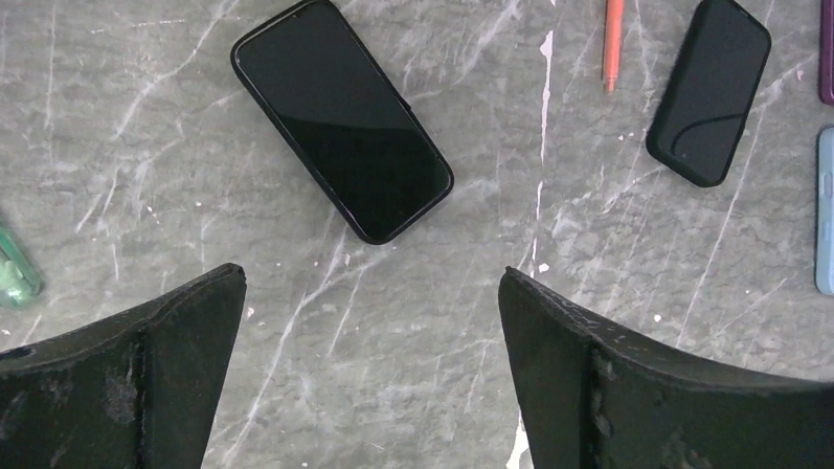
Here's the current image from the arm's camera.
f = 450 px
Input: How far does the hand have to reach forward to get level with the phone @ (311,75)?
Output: About 16.2 centimeters, forward only.
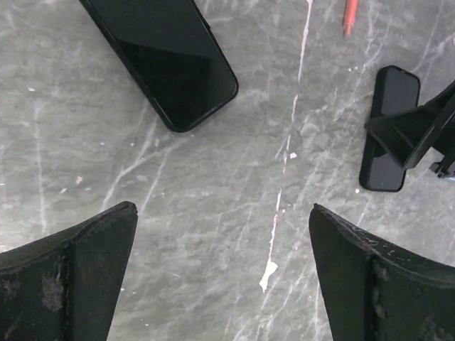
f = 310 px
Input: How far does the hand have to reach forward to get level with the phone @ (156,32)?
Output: About 15.3 centimeters, forward only.
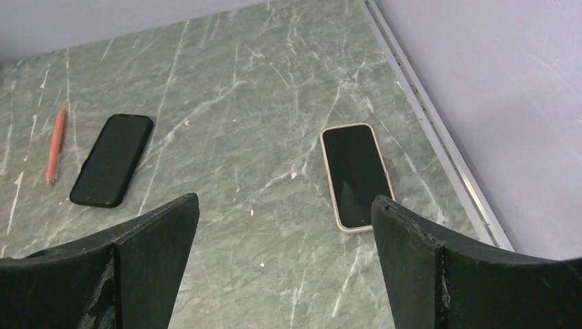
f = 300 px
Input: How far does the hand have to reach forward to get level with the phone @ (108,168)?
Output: About 18.7 centimeters, forward only.
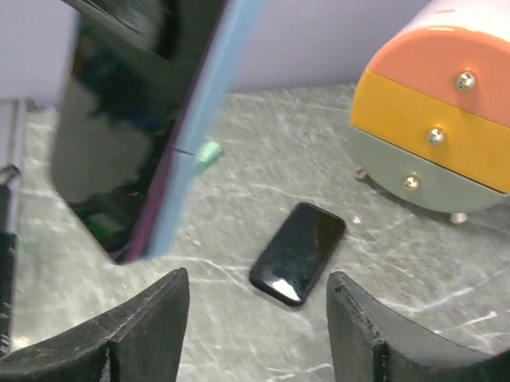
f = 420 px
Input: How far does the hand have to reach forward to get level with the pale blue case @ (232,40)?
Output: About 4.3 centimeters, forward only.
